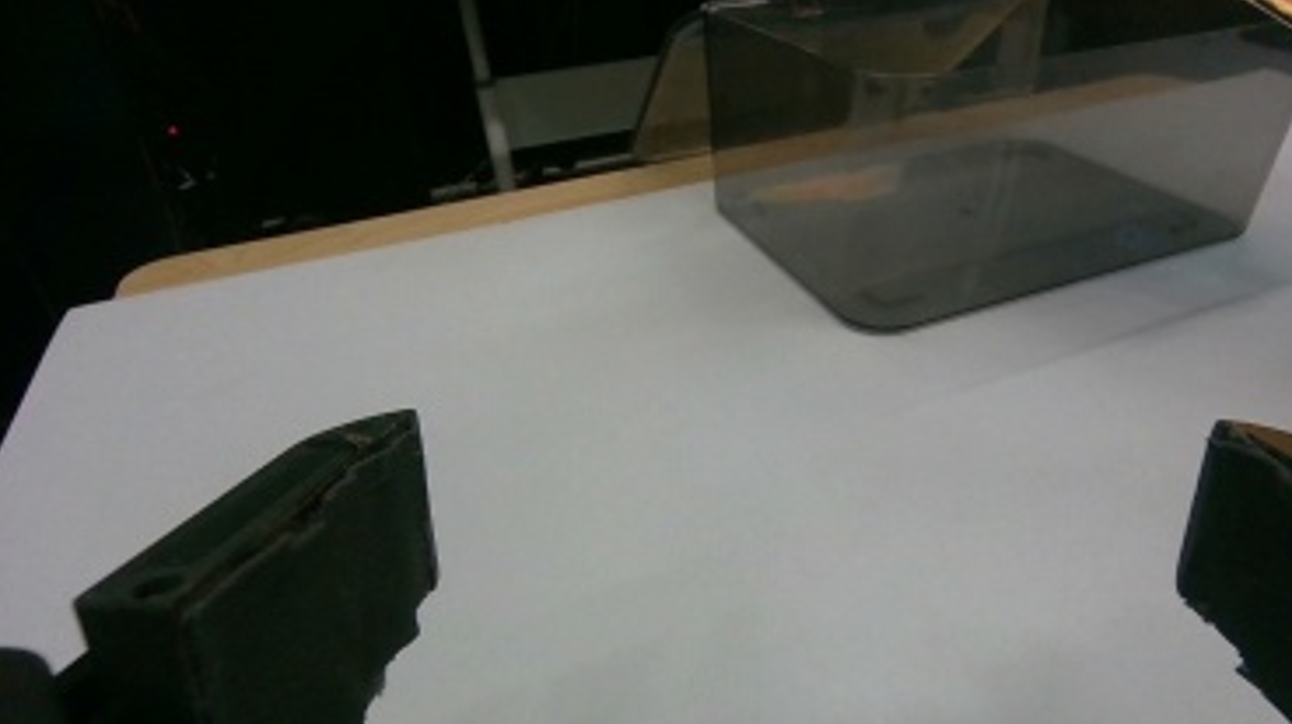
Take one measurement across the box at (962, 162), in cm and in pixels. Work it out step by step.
Physical size: about 25.5 cm
Endpoints: (716, 162), (1272, 162)
Size in pixels = 1272 - 716 = 556 px
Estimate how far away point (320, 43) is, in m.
1.46
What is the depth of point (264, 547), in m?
0.06
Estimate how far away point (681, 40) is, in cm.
38.6
